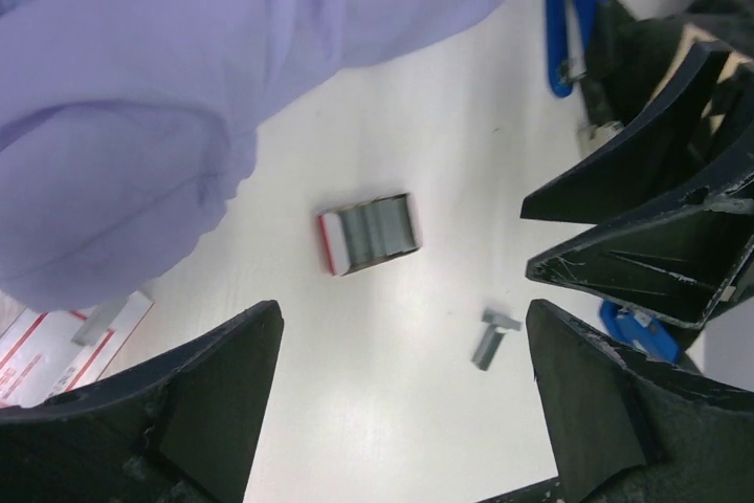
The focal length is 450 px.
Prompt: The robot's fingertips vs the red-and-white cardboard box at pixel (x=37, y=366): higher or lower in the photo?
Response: Higher

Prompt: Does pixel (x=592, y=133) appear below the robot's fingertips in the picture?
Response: No

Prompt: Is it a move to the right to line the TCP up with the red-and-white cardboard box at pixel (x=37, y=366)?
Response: No

